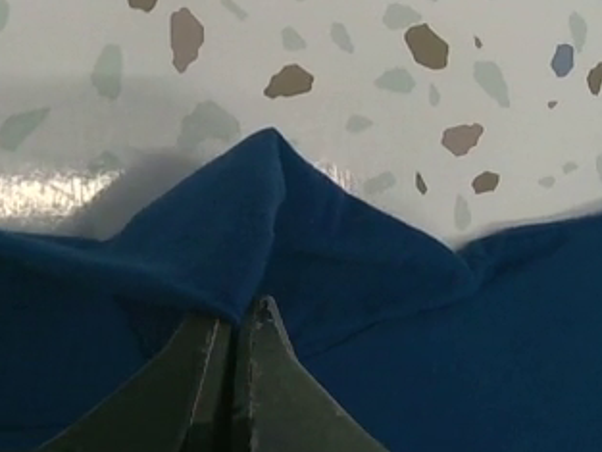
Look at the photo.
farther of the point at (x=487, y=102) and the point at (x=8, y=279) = The point at (x=487, y=102).
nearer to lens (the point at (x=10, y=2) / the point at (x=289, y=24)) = The point at (x=10, y=2).
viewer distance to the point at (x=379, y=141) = 0.277 m.
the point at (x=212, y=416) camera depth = 0.088 m.
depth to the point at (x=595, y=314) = 0.321 m.
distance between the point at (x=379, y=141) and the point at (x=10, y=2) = 0.135 m.
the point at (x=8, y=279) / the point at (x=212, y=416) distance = 0.146 m.
